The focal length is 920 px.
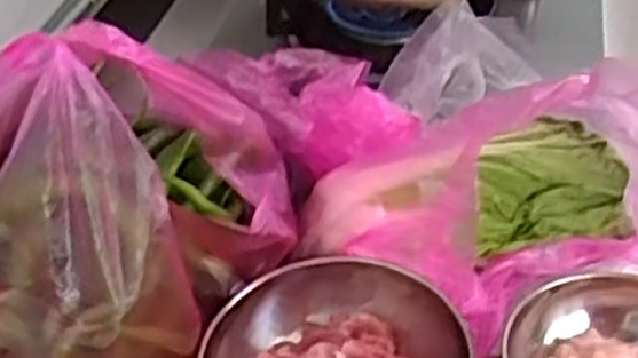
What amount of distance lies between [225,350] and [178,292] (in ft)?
0.263

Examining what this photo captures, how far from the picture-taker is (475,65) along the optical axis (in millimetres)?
755

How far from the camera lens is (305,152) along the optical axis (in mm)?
724

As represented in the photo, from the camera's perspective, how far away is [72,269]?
1.668 ft

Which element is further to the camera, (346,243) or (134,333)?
(346,243)

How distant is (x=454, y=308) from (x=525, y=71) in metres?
0.277

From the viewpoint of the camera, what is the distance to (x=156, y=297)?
543 mm

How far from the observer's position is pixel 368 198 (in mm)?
636

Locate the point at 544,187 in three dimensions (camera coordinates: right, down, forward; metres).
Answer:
(0.168, 0.006, 0.677)

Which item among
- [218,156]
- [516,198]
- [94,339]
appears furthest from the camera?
[516,198]

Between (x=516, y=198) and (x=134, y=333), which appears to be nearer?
(x=134, y=333)

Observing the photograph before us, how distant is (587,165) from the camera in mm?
702

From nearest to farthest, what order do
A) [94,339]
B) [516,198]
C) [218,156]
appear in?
[94,339], [218,156], [516,198]

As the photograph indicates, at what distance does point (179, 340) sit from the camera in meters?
0.568

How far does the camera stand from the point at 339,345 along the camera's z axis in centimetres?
57.7

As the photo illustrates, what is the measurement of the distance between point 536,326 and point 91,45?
34.8cm

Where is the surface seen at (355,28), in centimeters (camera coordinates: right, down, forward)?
(4.0, -16.3, 101.1)

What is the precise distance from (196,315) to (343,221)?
128mm

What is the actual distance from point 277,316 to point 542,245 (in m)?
0.208

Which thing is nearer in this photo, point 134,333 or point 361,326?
point 134,333

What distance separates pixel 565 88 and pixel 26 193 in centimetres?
34.9

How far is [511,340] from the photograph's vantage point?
640 mm

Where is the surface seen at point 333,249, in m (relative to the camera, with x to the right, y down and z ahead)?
(0.011, 0.050, 0.638)
